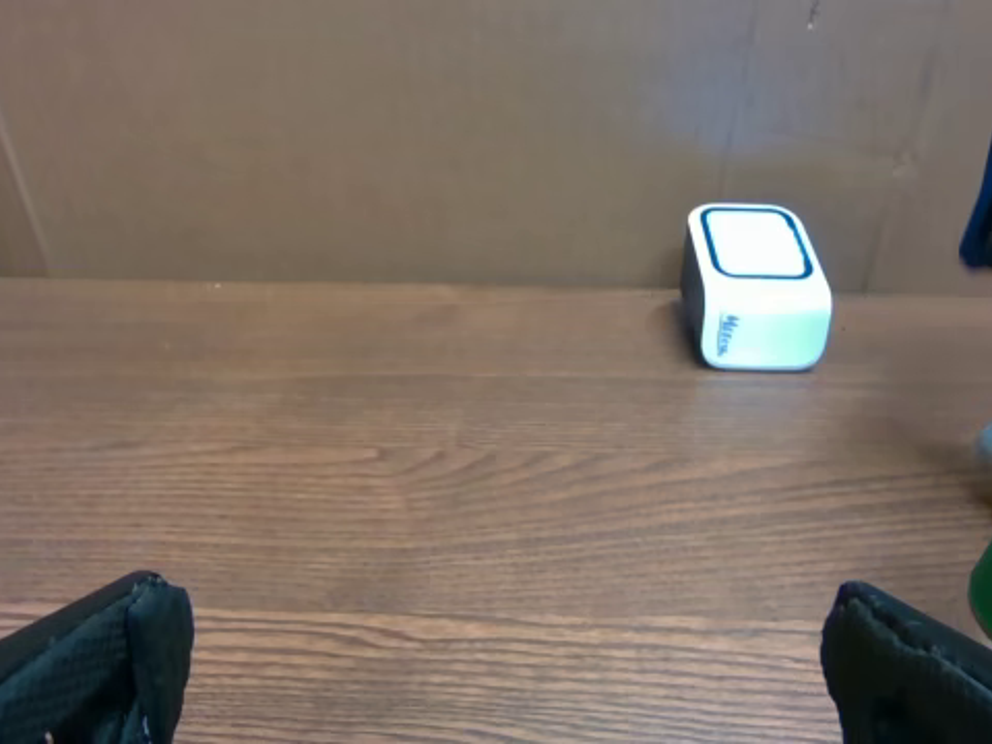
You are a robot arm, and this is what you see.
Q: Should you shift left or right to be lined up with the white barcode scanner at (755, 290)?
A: Right.
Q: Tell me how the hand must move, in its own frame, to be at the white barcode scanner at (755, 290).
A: Right by 181 mm, down by 82 mm and forward by 379 mm.
